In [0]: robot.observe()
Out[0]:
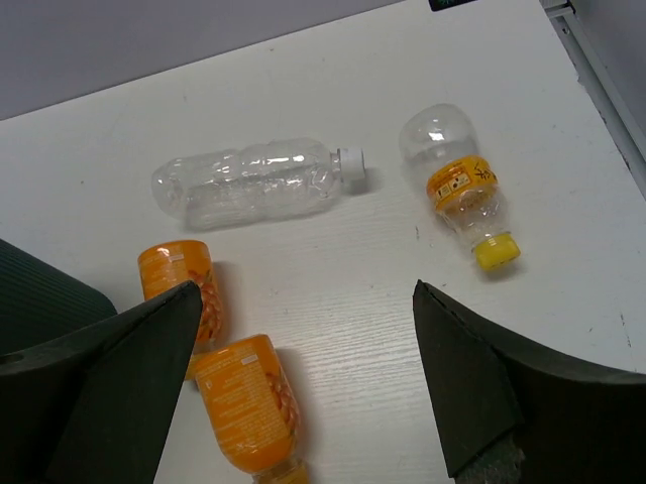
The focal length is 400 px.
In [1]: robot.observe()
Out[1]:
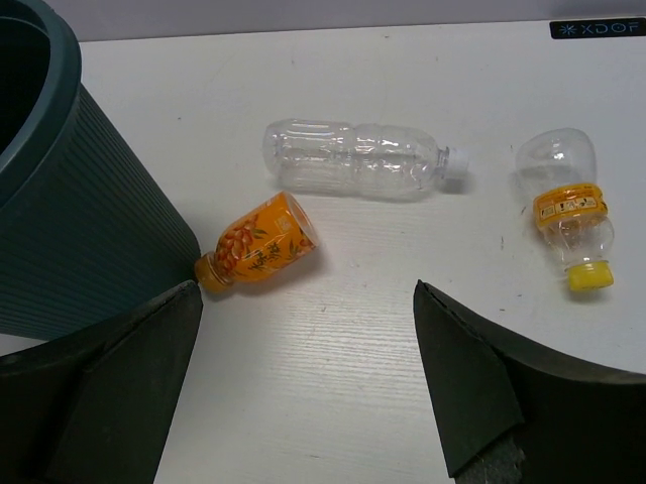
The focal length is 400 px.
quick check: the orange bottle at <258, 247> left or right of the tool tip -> Hmm, left.
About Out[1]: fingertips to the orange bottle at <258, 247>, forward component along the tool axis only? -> Approximately 13.9 cm.
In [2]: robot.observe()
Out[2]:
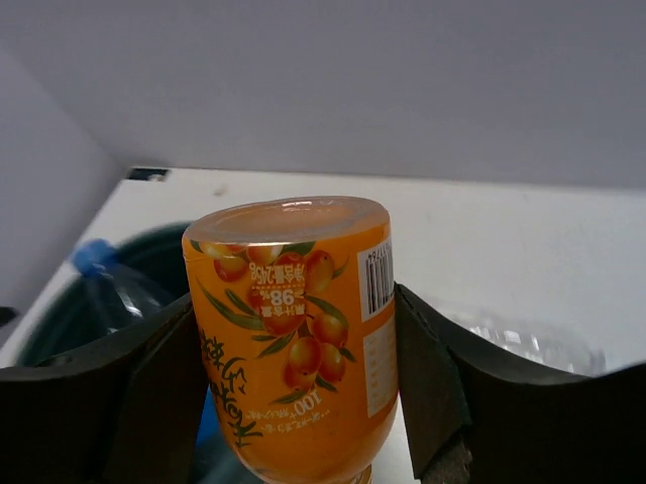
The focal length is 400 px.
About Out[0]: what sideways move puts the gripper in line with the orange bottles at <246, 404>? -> Just about 4.7 cm left.
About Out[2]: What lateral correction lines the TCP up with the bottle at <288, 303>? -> 0.2 cm left, roughly.
